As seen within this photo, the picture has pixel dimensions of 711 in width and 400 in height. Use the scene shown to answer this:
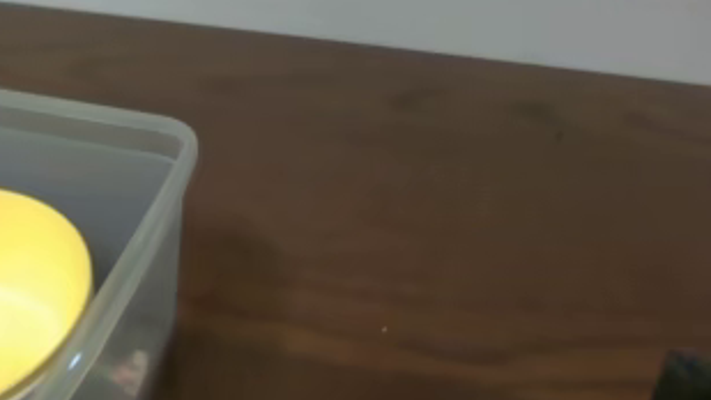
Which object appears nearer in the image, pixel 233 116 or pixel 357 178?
pixel 357 178

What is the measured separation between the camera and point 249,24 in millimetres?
584

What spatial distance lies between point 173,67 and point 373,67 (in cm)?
15.1

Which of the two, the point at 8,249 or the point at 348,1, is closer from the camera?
the point at 8,249

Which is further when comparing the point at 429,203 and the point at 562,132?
the point at 562,132

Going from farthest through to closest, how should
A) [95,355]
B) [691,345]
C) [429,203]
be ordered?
[429,203] → [691,345] → [95,355]

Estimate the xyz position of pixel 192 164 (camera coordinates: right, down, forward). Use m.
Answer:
(-0.060, -0.013, 0.268)

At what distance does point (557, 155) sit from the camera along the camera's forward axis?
1.601 feet

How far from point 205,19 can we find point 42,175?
32.2 cm

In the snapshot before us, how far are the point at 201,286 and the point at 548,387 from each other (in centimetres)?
16.2

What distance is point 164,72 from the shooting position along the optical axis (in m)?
0.526

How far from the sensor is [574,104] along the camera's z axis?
545 mm

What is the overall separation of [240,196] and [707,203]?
0.897 ft

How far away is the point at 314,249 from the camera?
39.0cm

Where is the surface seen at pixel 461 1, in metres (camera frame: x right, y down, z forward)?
(0.078, -0.149, 0.556)

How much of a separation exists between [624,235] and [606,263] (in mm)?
31

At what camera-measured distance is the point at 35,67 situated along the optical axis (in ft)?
1.691

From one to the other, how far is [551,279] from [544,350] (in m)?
0.051

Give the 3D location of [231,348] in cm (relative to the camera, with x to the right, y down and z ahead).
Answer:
(-5.5, 6.4, 33.1)

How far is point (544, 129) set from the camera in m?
0.511

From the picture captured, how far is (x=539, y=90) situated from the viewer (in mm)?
558

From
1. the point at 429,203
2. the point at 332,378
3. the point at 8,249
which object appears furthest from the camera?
the point at 429,203

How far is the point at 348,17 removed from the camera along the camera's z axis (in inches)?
22.49
